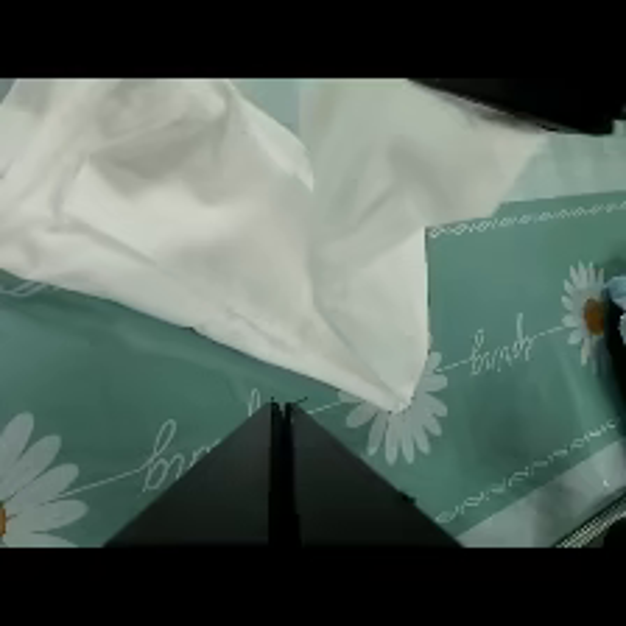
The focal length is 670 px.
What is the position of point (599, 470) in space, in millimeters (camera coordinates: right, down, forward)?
(306, 146, 666)

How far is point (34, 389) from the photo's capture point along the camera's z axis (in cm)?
35.5

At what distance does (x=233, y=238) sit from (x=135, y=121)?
0.096 m

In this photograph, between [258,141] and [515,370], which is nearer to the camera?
[258,141]

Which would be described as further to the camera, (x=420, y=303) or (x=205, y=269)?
(x=420, y=303)

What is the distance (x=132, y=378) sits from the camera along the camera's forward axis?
38.9 cm

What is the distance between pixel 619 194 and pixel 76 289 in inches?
26.49

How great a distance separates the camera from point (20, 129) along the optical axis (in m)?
0.377

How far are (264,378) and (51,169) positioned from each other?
0.600ft

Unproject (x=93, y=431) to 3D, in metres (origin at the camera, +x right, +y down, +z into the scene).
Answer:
(-0.109, 0.060, 0.370)

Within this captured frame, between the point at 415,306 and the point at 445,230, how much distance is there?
88 millimetres

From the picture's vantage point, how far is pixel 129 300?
0.398 meters

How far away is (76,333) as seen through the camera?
375 millimetres

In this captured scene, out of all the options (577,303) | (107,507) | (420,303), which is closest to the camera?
(107,507)

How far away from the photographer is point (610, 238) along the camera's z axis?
76.5 centimetres

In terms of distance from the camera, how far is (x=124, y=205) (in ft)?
1.336

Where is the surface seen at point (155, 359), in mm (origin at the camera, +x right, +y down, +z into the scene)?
(-81, 21, 400)

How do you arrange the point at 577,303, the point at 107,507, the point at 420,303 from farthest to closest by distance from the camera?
the point at 577,303
the point at 420,303
the point at 107,507

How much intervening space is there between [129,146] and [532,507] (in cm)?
44.9

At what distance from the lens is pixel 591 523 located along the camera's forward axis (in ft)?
2.075

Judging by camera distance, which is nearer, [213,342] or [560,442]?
[213,342]

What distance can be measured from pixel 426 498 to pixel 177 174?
0.302 m

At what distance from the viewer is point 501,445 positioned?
0.580 meters
